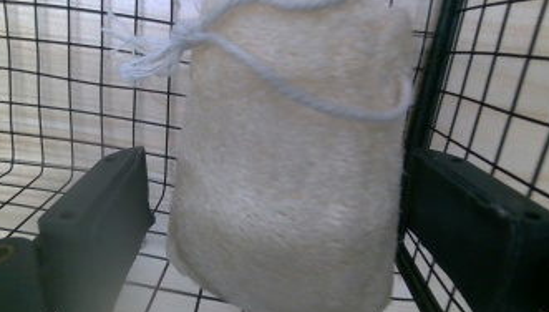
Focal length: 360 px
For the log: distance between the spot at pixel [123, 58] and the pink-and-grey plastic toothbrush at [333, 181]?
not in this picture

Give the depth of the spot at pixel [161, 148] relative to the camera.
around 14.4 cm

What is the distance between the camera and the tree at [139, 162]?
not in the image

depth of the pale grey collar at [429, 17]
pale grey collar not found

